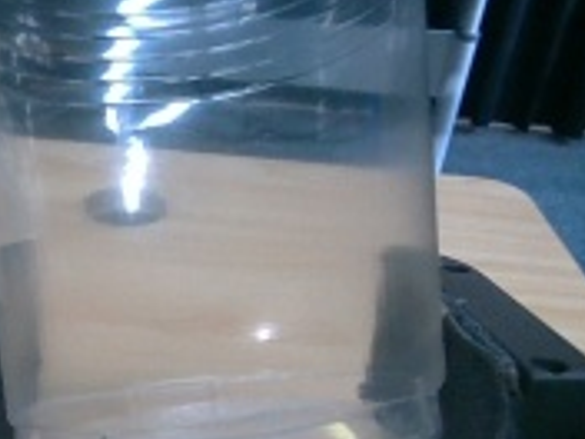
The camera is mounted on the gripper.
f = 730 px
the cup at (x=187, y=187) observed depth: 0.07 m
camera range to pixel (x=68, y=417): 0.07 m
camera-to-pixel (x=61, y=277) distance: 0.07 m
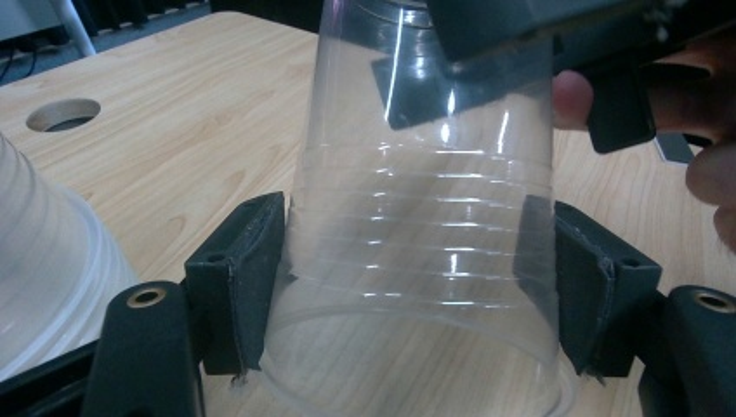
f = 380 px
pixel (x=188, y=238) observed depth: 0.21 m
camera range to pixel (x=684, y=167): 0.28 m
camera-to-pixel (x=216, y=171) distance: 0.25 m
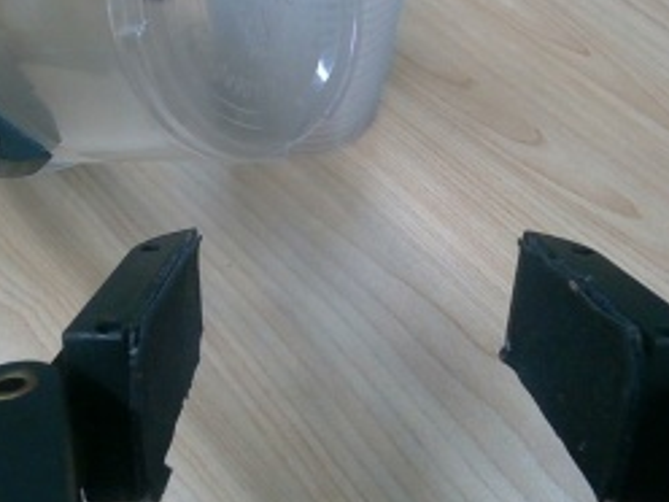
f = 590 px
pixel (x=238, y=395) observed depth: 0.20 m
camera range to pixel (x=327, y=465): 0.19 m
camera-to-pixel (x=608, y=60) distance: 0.30 m
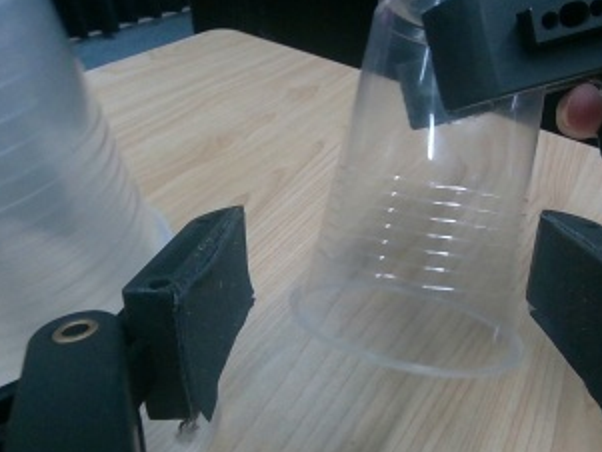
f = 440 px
the cup at (x=427, y=213) observed depth: 0.10 m
camera range to pixel (x=487, y=25): 0.09 m
camera-to-pixel (x=289, y=301) distance: 0.23 m
